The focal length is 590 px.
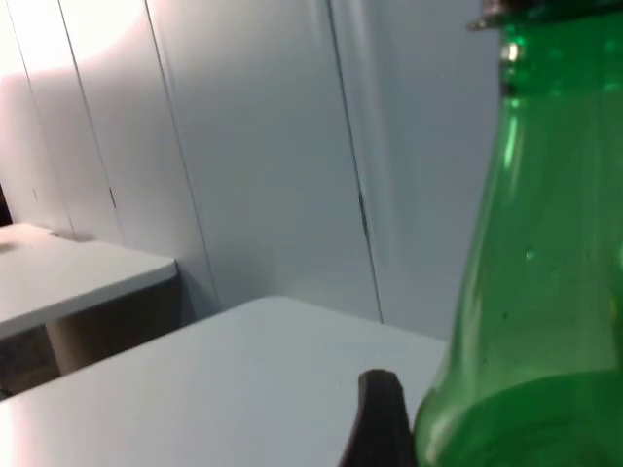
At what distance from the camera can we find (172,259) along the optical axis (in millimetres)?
1081

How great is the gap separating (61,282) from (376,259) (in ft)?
2.398

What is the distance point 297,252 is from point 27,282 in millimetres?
688

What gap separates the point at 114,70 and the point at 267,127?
465mm

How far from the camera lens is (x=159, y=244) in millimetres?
1119

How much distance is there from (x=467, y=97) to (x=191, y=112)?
0.493 metres

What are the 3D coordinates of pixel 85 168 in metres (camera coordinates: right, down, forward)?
(-0.492, -0.179, 1.306)

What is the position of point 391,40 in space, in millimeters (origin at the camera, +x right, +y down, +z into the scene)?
(68, -177, 502)

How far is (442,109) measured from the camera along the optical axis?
0.476 metres

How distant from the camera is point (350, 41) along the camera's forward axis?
54.2 centimetres

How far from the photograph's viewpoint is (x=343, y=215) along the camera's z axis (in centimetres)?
62.4

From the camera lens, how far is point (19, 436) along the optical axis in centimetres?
53.1

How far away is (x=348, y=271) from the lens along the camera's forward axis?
642 millimetres

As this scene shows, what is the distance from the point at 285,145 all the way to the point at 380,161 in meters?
0.160

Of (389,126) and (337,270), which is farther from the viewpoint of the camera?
(337,270)

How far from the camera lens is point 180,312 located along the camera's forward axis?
3.658 feet

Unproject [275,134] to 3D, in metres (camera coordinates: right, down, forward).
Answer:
(-0.040, -0.135, 0.687)

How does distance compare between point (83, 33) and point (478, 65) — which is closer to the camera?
point (478, 65)

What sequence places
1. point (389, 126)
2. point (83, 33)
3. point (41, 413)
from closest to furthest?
point (389, 126)
point (41, 413)
point (83, 33)

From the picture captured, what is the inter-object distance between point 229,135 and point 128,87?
1.048ft

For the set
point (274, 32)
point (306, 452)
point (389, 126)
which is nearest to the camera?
point (306, 452)

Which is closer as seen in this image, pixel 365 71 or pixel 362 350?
pixel 365 71

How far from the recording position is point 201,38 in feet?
2.505
